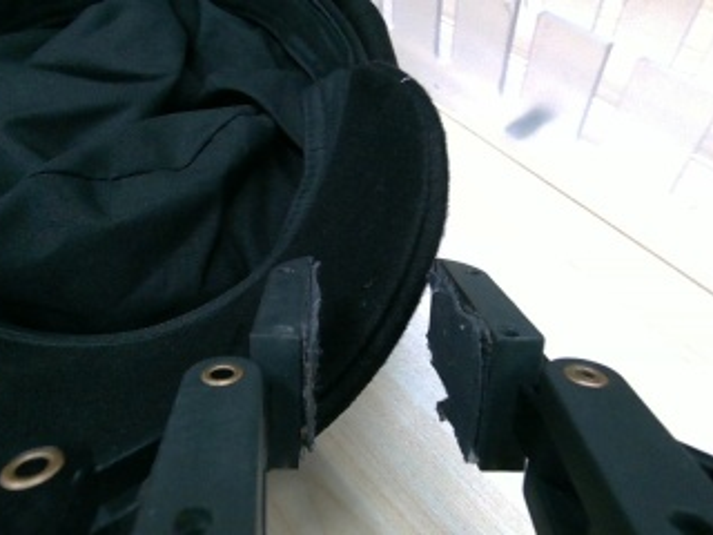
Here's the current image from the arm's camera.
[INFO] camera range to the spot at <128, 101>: 205 millimeters
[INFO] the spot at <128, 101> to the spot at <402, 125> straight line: 125 millimeters
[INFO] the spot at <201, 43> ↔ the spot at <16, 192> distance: 111 millimeters
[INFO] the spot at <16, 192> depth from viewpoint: 170 millimeters
